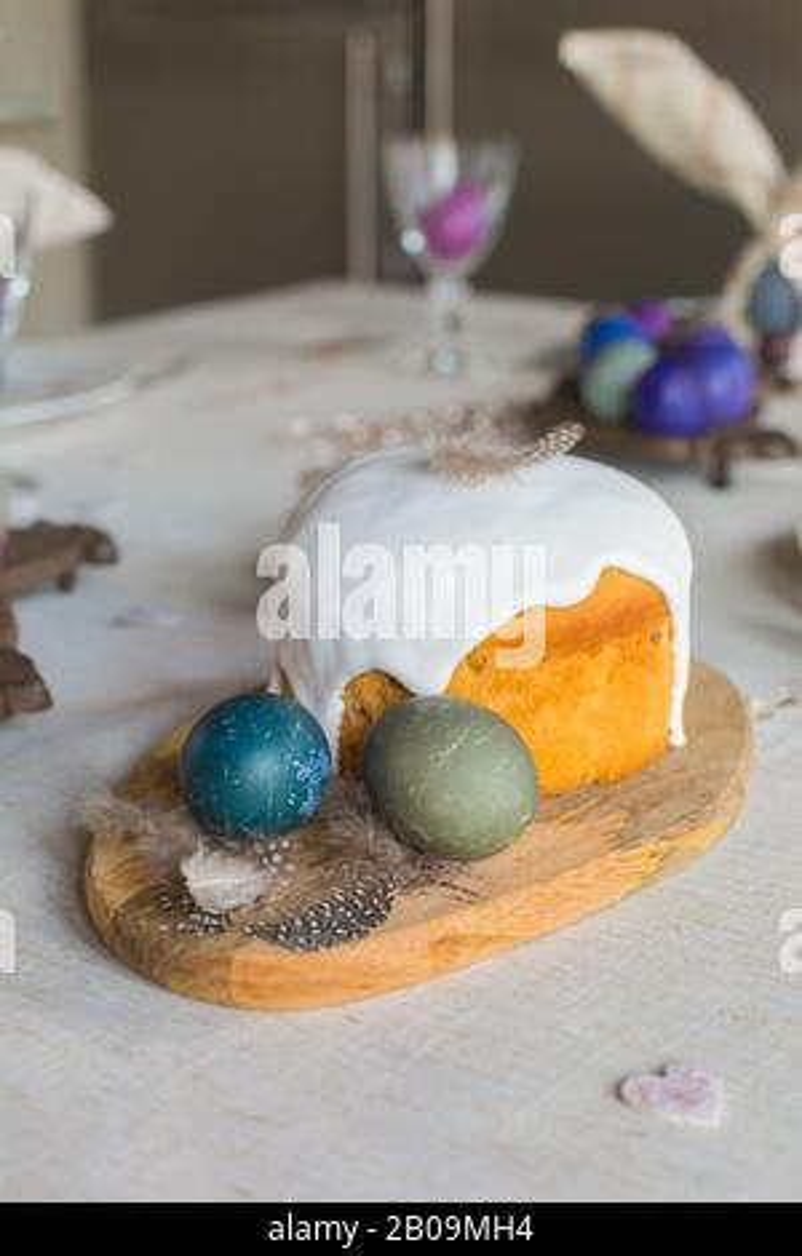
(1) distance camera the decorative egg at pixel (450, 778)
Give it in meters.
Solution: 0.850
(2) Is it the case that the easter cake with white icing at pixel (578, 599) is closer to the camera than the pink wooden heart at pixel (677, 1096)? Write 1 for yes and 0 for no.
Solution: 0
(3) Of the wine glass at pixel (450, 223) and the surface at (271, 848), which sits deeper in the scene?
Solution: wine glass at pixel (450, 223)
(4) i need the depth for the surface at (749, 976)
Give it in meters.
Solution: 0.846
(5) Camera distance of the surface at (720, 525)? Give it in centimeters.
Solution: 130.4
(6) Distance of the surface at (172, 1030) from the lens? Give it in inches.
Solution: 32.1
